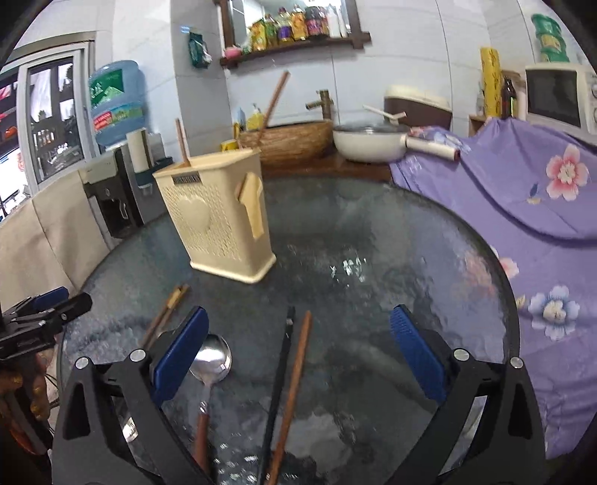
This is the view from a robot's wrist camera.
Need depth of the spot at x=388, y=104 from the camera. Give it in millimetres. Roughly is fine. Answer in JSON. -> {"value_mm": 763}
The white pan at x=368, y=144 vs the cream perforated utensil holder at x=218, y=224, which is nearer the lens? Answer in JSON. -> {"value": "cream perforated utensil holder"}
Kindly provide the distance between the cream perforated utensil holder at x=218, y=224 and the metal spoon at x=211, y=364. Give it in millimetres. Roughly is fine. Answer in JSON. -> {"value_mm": 155}
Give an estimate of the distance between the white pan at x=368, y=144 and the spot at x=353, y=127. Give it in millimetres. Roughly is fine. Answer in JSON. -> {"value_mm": 93}
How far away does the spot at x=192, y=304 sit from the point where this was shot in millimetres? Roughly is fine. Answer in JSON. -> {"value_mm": 268}
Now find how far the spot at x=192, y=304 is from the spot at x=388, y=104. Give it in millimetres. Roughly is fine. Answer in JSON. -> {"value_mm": 953}
